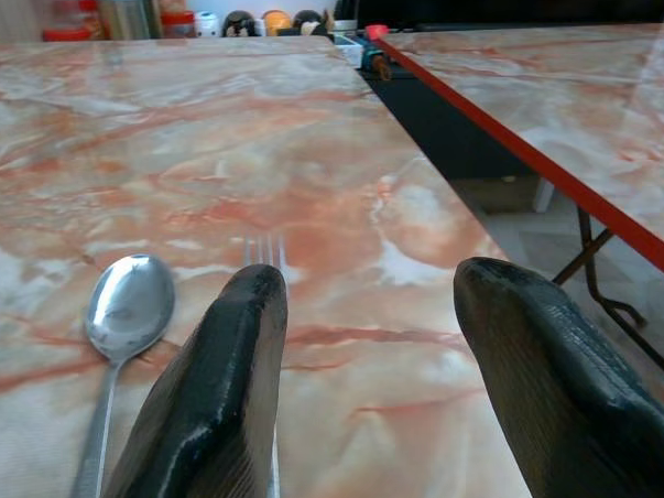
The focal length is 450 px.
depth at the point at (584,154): 0.394m
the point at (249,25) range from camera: 1.341m
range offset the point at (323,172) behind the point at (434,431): 0.181m
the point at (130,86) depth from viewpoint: 0.549m
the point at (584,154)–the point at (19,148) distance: 0.504m
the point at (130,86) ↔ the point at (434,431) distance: 0.547m
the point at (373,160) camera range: 0.381m
